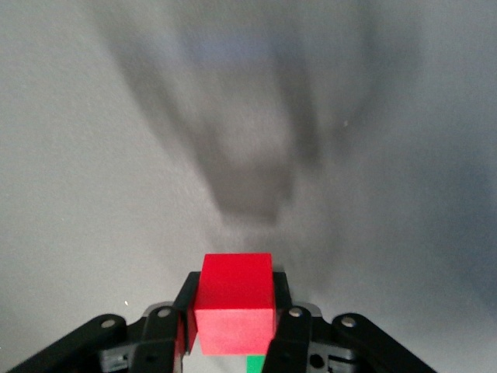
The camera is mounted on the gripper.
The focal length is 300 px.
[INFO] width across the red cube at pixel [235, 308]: 34mm
